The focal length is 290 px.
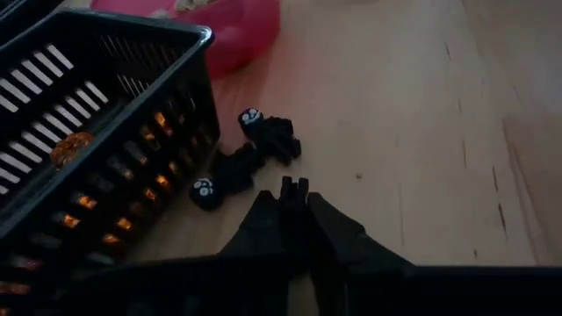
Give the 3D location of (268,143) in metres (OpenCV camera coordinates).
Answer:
(-0.006, -0.007, 0.120)

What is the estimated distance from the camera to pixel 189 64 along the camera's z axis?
0.100 meters

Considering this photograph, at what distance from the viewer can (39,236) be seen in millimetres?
81

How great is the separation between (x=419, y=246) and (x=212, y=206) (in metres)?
0.077

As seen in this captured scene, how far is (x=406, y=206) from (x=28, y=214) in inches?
4.53

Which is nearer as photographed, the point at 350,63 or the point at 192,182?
the point at 192,182

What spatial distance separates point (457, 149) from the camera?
0.110m

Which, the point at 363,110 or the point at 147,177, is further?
the point at 363,110

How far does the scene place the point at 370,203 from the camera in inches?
4.09

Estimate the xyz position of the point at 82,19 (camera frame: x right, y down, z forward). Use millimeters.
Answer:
(-99, -70, 139)

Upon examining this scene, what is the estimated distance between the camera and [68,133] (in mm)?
162

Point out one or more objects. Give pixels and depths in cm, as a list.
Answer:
- basket wall (132, 158): 9.8 cm
- black trinkets (250, 158): 12.0 cm

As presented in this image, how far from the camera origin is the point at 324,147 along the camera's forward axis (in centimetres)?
12.2

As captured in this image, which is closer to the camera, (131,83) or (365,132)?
(365,132)

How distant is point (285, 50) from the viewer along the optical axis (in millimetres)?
169

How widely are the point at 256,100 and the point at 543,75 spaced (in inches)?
5.06

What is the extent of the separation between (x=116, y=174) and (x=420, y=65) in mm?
141

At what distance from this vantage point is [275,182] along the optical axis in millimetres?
118
